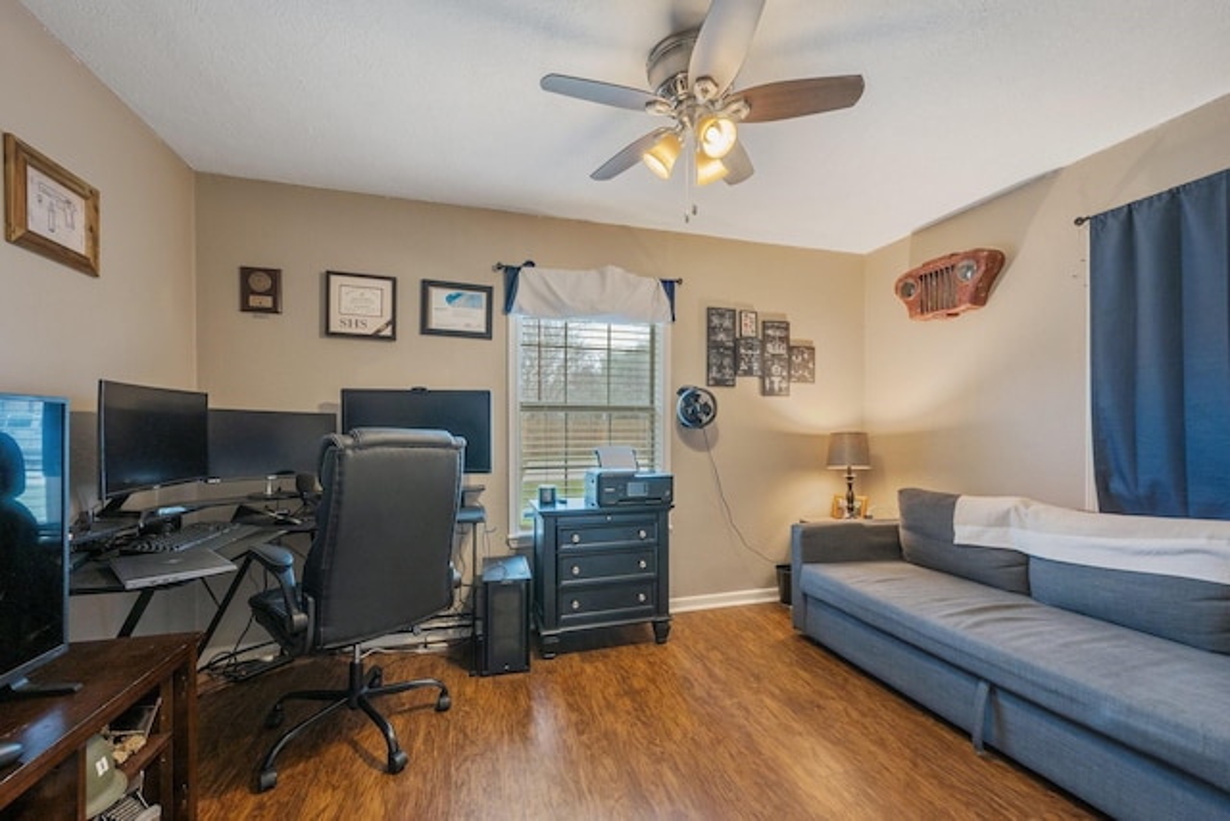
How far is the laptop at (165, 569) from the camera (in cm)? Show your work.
Edges: (114, 575), (233, 562)
True span ≈ 36.0 cm
Span in pixels = √((233 - 114)² + (575 - 562)²) = 120 px
Focal length ≈ 480 px
Depth = focal length × true span / span in pixels = 480 × 36.0 / 120 = 144.0 cm
